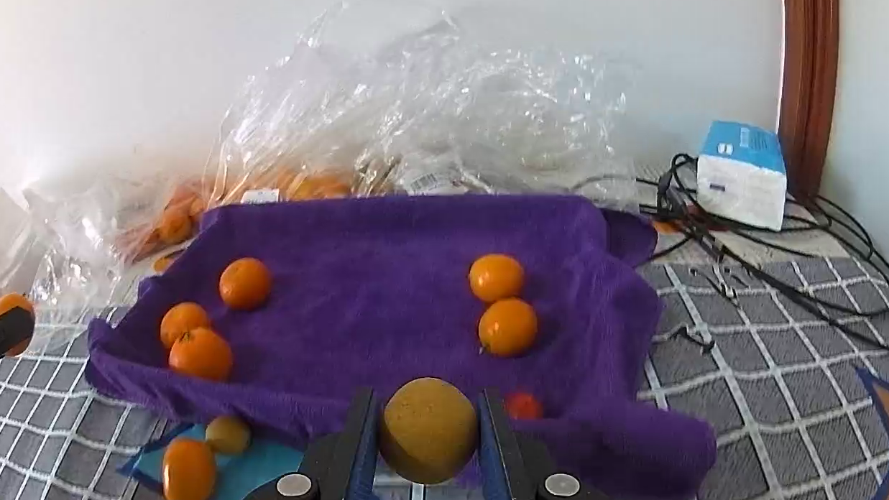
### Which half, bottom or top, does the blue-white box seen at 742,172 occupy after the frame is given a three-quarter turn clockwise?
1: top
2: bottom
1

### In which direction, right or left, would the blue-white box seen at 742,172 travel across the frame if it were brought toward the middle?
1: right
2: left
2

